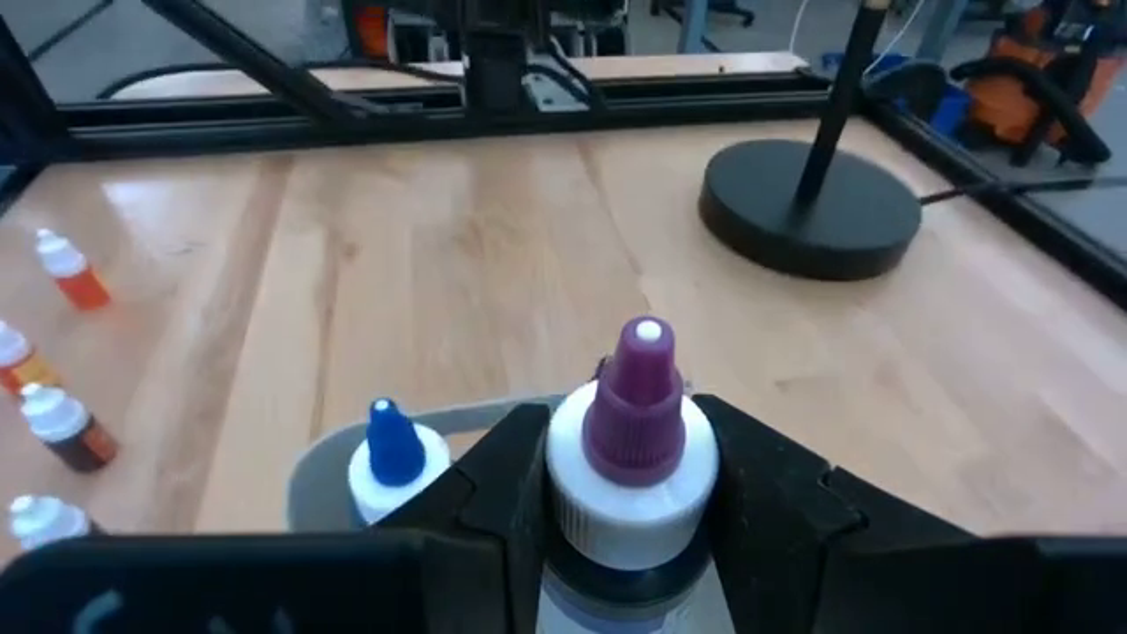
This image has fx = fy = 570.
Would moving the bottle at column 64, row 261 a bit to the left, as the camera sees it, bring it sideways closer to the blue-tipped? Answer: no
From the camera's view, would pushing the blue-tipped on its left side make it slide toward the bottle at column 64, row 261? Answer: no
